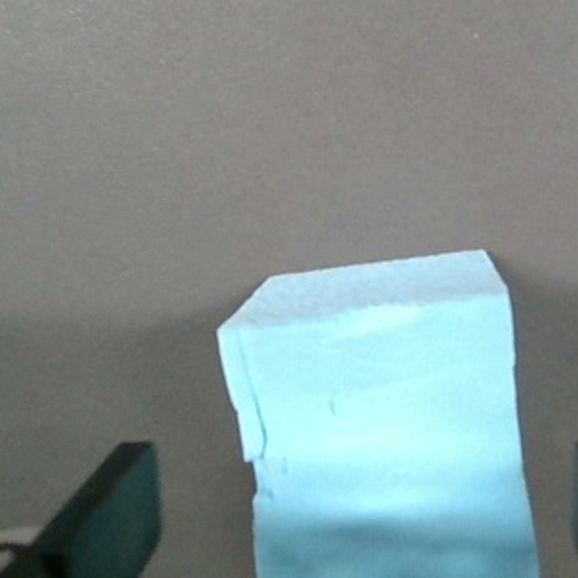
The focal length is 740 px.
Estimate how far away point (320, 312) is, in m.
0.147
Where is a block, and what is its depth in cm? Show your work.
Pixel: (367, 369)
Opposite edges: (244, 453), (515, 418)
Apparent size = √((515 - 244)² + (453 - 418)²) = 273 px
True size ≈ 5.3 cm
Distance = focal length × true size / apparent size = 740 × 5.3 / 273 = 14.4 cm
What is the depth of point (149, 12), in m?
0.194
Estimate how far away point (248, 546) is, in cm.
21.0
